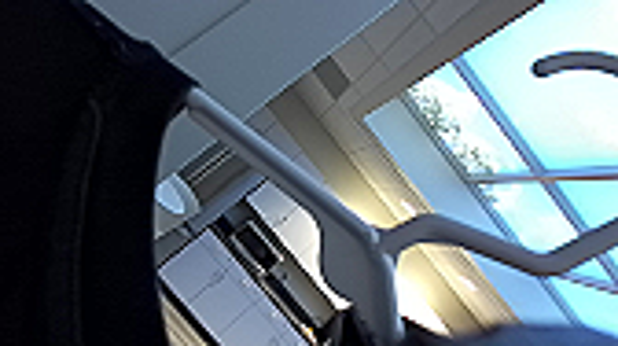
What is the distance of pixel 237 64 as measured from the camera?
36.1 centimetres

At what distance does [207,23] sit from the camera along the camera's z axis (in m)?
0.349

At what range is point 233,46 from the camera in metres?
0.356

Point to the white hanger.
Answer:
(274,174)
